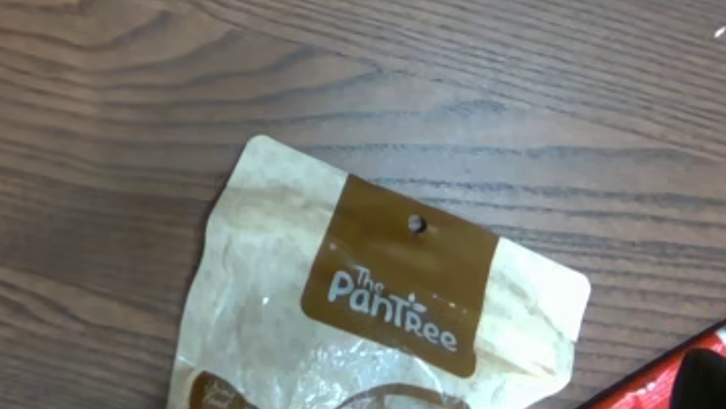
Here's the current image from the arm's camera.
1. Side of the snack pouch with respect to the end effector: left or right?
right
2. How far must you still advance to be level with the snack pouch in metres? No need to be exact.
0.12
